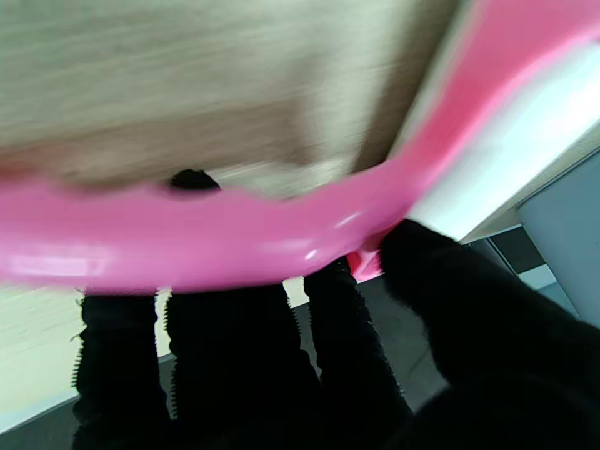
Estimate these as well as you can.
I need to know: is pixel 25,422 nearer the camera than pixel 10,346 is? Reply YES or NO. -> NO
Give an estimate of the distance between pixel 265,189 and pixel 25,422. [centimetres] Tell me briefly. -> ~39.1 cm
I need the actual distance from pixel 432,291 to pixel 10,346, not the on-screen one. [centimetres] Answer in a sentence. -> I get 18.9 cm.
